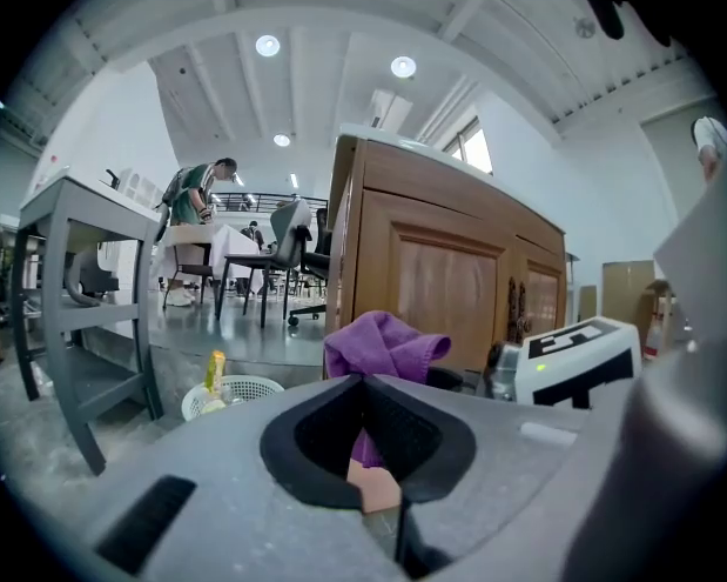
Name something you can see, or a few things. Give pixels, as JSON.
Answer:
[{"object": "person", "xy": [197, 193]}]

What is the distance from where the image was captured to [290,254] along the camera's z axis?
108.5 centimetres

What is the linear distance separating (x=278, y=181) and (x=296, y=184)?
1.976 ft

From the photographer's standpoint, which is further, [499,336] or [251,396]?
[251,396]

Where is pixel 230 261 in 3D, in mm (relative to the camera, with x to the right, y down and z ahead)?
(-836, -185, 959)

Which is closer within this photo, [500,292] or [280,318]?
[500,292]

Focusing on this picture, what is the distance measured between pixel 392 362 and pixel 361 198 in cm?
16.7

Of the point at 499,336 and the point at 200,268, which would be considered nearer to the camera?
the point at 499,336

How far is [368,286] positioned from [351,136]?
0.187m

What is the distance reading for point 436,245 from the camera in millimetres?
213

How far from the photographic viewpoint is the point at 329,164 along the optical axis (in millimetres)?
5086

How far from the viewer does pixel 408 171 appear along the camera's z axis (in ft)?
0.640

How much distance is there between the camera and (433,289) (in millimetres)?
213

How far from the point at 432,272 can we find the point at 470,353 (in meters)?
0.133

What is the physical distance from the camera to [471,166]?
8.75 inches

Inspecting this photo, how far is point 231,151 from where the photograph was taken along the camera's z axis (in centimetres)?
361.6

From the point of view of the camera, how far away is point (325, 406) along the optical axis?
73mm

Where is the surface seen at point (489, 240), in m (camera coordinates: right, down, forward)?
(0.188, -0.075, 0.228)
